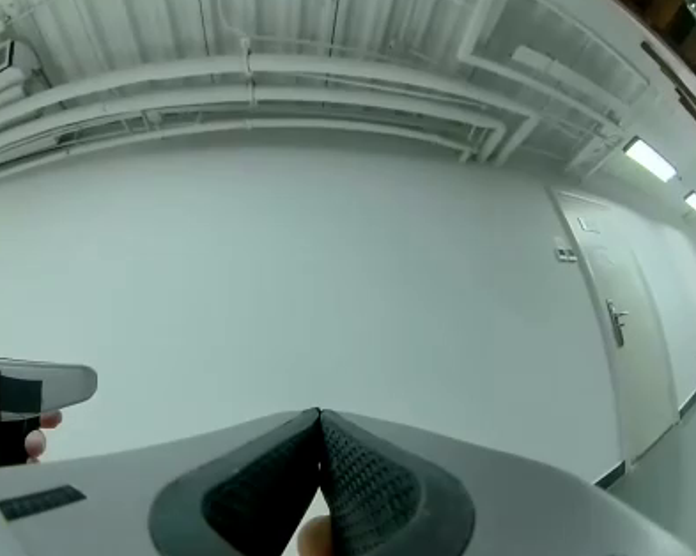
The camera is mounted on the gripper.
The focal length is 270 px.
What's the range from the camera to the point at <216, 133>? Approximately 141.5 cm.
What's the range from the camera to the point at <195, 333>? Approximately 94.0 cm.
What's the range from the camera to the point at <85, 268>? Approximately 93.5 cm.
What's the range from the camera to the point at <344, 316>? Approximately 108.9 cm.
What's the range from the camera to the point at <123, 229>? Approximately 105.4 cm.
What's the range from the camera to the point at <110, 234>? Approximately 102.8 cm.
